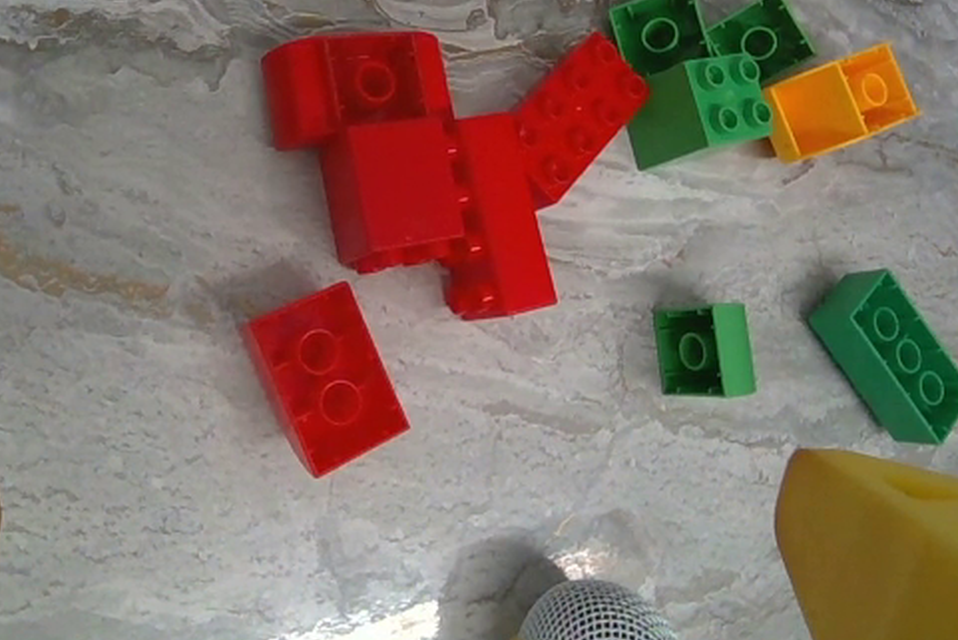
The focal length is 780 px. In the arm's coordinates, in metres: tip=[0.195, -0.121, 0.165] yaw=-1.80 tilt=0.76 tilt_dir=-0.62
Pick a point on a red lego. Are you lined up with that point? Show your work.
Red lego: at (311, 347)
Spot straight below the gripper: (208, 441)
Error right in the picture ~ 0.026 m
Error up in the picture ~ 0.027 m
Picture right, in the arm's axes = (cos(yaw), sin(yaw)) = (cos(-1.80), sin(-1.80)) = (-0.227, -0.974)
Picture up, in the arm's axes = (-sin(yaw), cos(yaw)) = (0.974, -0.227)
Move = error right * picture right + error up * picture up = 0.026 * (-0.227, -0.974) + 0.027 * (0.974, -0.227) = (0.020, -0.031) m
New position = tip + move = (0.195, -0.121) + (0.020, -0.031) = (0.215, -0.152) m
Length of the move = sqrt(0.020**2 + (-0.031)**2) = 0.037 m
Lined up (within 0.02 m)? 0.037 >= 0.02, so no
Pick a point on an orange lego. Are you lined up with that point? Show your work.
Orange lego: at (843, 102)
Spot straight below the gripper: (208, 441)
Error right in the picture ~ 0.227 m
Error up in the picture ~ 0.121 m
Picture right, in the arm's axes = (cos(yaw), sin(yaw)) = (cos(-1.80), sin(-1.80)) = (-0.227, -0.974)
Picture up, in the arm's axes = (-sin(yaw), cos(yaw)) = (0.974, -0.227)
Move = error right * picture right + error up * picture up = 0.227 * (-0.227, -0.974) + 0.121 * (0.974, -0.227) = (0.066, -0.249) m
New position = tip + move = (0.195, -0.121) + (0.066, -0.249) = (0.261, -0.370) m
Length of the move = sqrt(0.066**2 + (-0.249)**2) = 0.258 m
Lined up (within 0.02 m)? 0.258 >= 0.02, so no
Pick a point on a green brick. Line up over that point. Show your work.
Green brick: at (887, 351)
Spot straight below the gripper: (208, 441)
Error right in the picture ~ 0.261 m
Error up in the picture ~ 0.030 m
Picture right, in the arm's axes = (cos(yaw), sin(yaw)) = (cos(-1.80), sin(-1.80)) = (-0.227, -0.974)
Picture up, in the arm's axes = (-sin(yaw), cos(yaw)) = (0.974, -0.227)
Move = error right * picture right + error up * picture up = 0.261 * (-0.227, -0.974) + 0.030 * (0.974, -0.227) = (-0.030, -0.261) m
New position = tip + move = (0.195, -0.121) + (-0.030, -0.261) = (0.165, -0.382) m
Length of the move = sqrt((-0.030)**2 + (-0.261)**2) = 0.263 m
Lined up before the move (within 0.02 m)? 0.263 >= 0.02, so no
